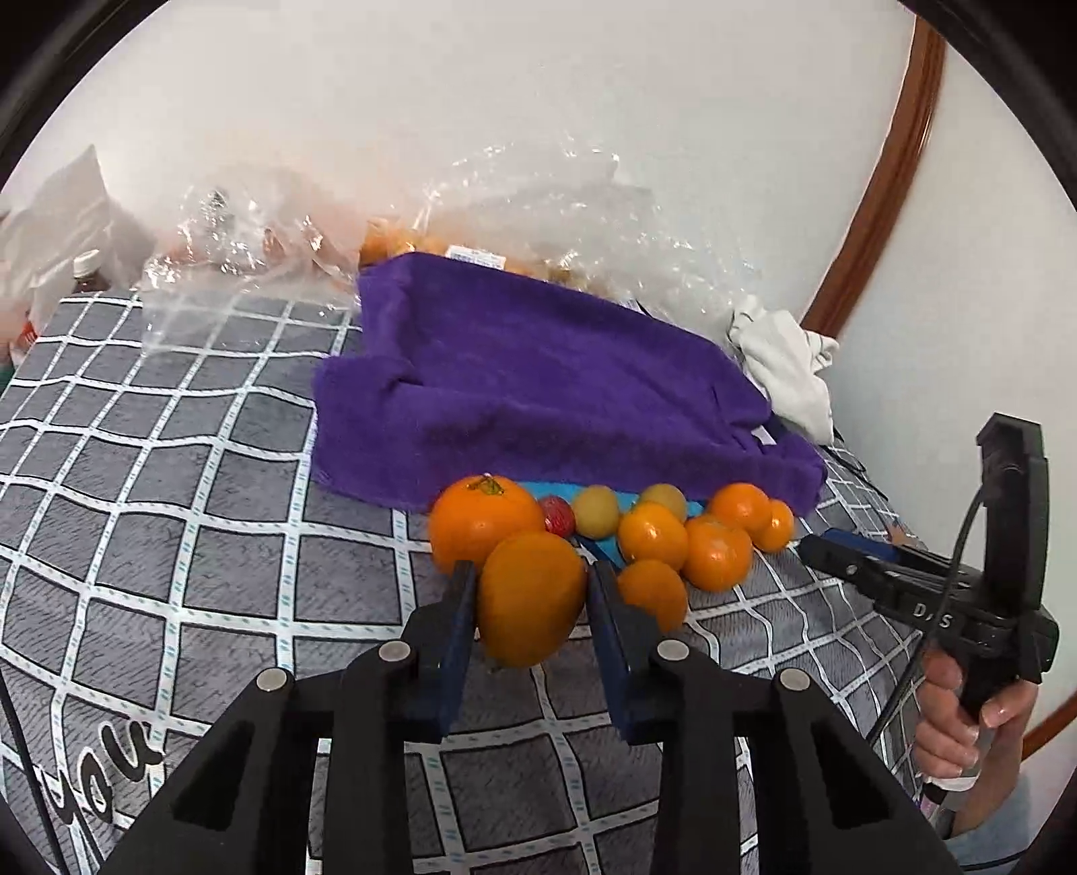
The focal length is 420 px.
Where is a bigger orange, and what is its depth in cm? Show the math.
Position in the image: (484, 509)
Endpoints: (431, 547), (526, 490)
Size in pixels = √((526 − 431)² + (547 − 490)²) = 111 px
Real size ≈ 3.8 cm
Distance = focal length × real size / size in pixels = 420 × 3.8 / 111 = 14.4 cm
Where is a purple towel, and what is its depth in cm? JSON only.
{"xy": [480, 369], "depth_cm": 25.5}
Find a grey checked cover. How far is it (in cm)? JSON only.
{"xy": [185, 439], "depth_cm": 13.7}
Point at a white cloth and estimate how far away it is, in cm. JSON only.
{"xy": [783, 357], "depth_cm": 41.6}
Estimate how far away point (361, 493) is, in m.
0.16
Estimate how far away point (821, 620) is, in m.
0.20
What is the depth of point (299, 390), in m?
0.18
